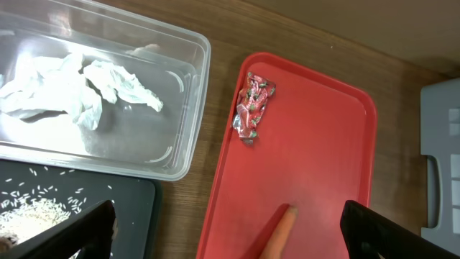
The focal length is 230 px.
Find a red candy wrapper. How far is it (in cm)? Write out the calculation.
Position in the image: (254, 93)
Edges: (239, 135), (262, 78)
Apparent size = sqrt((262 - 239)^2 + (135 - 78)^2) = 61 px
Physical size ≈ 10.9 cm
Depth = focal length * physical size / apparent size = 230 * 10.9 / 61 = 41.1 cm
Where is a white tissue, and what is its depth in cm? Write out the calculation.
Position in the image: (113, 81)
Edges: (112, 103), (132, 74)
Apparent size = sqrt((132 - 112)^2 + (103 - 74)^2) = 35 px
Physical size ≈ 5.1 cm
Depth = focal length * physical size / apparent size = 230 * 5.1 / 35 = 33.5 cm
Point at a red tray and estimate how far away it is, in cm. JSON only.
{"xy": [304, 168], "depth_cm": 42.1}
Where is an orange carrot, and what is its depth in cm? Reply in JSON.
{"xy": [270, 247], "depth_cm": 36.2}
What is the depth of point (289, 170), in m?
0.411
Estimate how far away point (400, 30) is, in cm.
45.3
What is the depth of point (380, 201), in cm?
46.0
